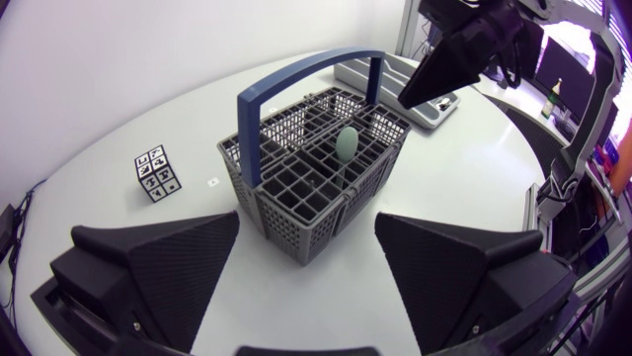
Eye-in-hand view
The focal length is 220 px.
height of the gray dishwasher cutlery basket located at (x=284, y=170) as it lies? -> around 20.9 cm
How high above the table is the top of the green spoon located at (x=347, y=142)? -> around 14.7 cm
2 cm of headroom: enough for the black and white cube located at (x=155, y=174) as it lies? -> no
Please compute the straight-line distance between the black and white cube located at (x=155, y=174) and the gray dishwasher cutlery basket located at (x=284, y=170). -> around 22.4 cm
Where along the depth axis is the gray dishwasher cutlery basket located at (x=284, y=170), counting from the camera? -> around 22.0 cm
